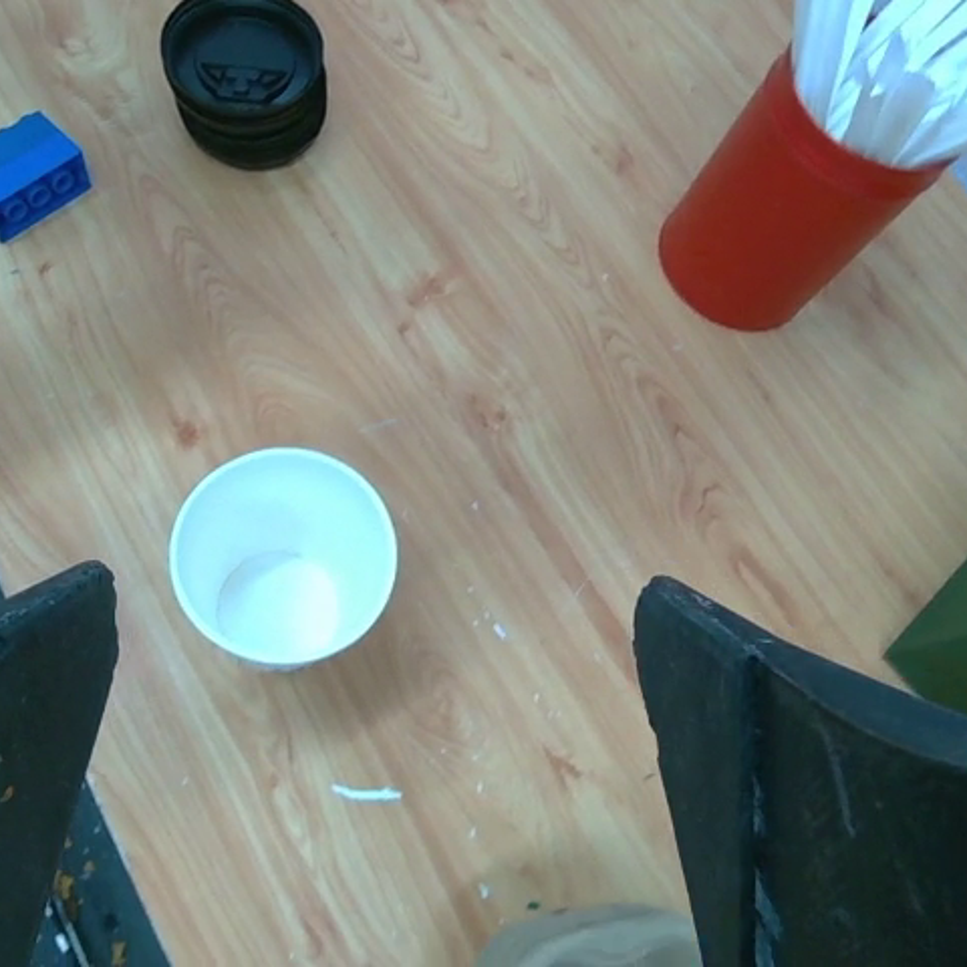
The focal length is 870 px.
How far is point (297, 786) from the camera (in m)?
0.414
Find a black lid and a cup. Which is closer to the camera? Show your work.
Black lid: at (242, 45), depth: about 50.8 cm
Cup: at (788, 206), depth: about 46.0 cm
Depths: 46.0 < 50.8
Closer: cup
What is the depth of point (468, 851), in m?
0.416
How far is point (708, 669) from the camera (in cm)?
10.9
